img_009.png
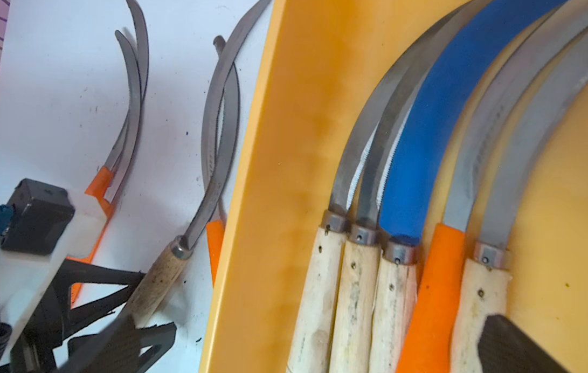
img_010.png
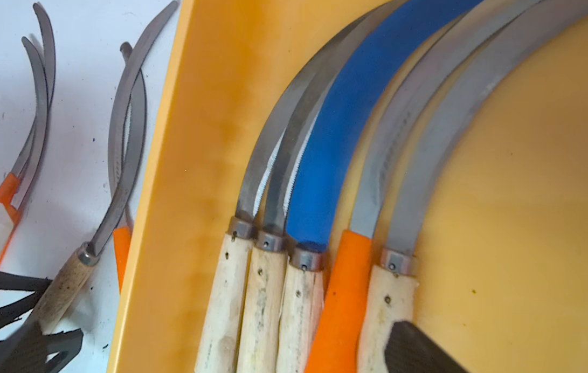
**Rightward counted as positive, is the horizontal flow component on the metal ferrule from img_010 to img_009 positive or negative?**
positive

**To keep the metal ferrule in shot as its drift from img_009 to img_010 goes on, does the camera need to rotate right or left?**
left

